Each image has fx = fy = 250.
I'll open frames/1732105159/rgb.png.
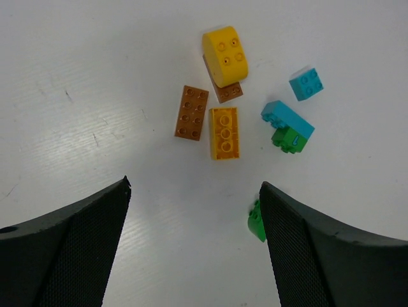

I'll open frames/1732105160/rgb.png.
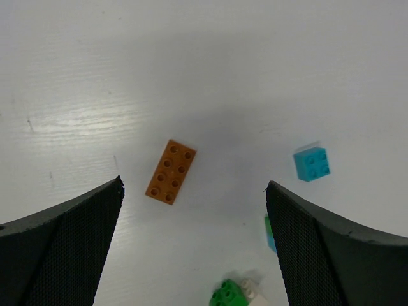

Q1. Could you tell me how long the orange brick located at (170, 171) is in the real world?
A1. 6.4 cm

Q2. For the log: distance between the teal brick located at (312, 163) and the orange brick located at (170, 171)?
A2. 15.8 cm

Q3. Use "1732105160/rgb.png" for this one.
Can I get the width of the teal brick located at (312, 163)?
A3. 3.6 cm

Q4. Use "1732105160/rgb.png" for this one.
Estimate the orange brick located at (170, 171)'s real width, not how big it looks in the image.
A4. 3.2 cm

